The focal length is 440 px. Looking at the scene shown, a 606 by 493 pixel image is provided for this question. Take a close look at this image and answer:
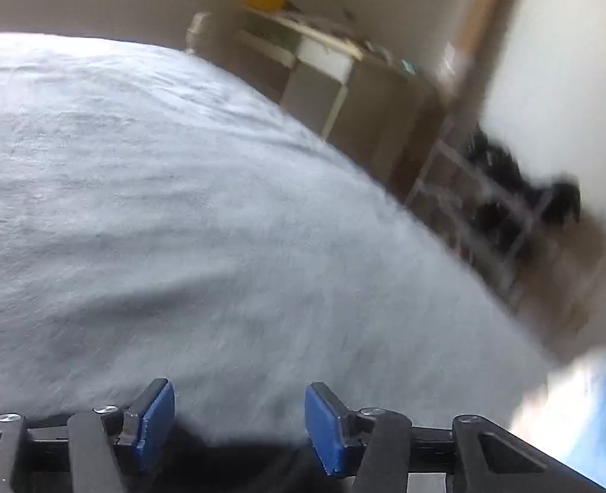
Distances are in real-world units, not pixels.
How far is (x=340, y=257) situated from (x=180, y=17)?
1593mm

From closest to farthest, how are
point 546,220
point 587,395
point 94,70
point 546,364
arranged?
point 587,395, point 546,364, point 94,70, point 546,220

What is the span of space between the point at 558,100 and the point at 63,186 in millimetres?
1442

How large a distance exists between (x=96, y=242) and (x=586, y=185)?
1.387 meters

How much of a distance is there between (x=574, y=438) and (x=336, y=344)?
0.210 meters

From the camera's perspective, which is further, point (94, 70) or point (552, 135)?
point (552, 135)

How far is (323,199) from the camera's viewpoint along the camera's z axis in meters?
0.588

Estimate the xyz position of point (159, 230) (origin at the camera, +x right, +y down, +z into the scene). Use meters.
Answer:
(-0.128, -0.016, 0.387)

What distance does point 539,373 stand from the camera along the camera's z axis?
1.554ft

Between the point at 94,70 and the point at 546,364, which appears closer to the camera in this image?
the point at 546,364

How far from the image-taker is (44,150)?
1.412 feet

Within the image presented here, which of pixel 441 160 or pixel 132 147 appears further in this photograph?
pixel 441 160

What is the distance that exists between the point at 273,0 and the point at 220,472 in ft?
5.951

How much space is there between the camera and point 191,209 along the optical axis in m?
0.434

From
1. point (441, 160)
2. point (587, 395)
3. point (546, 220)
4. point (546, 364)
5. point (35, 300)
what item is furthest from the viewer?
point (441, 160)

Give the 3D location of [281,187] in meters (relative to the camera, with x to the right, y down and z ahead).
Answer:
(-0.027, -0.075, 0.561)

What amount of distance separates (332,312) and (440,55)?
5.006 feet

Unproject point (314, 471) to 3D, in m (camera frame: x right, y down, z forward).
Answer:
(0.010, 0.134, 0.244)

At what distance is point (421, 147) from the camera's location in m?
1.541

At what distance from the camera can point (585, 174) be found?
3.914ft

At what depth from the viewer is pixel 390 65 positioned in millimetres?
1415

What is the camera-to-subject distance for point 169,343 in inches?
11.35

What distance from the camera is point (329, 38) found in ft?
4.585
